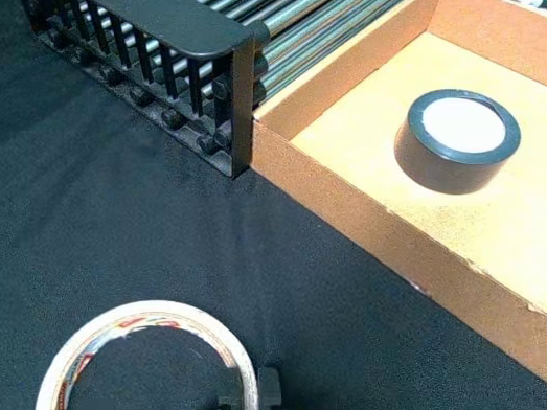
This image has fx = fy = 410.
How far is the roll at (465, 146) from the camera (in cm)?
20.9
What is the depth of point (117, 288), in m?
0.209
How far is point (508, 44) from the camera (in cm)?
28.1
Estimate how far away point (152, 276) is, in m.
0.212
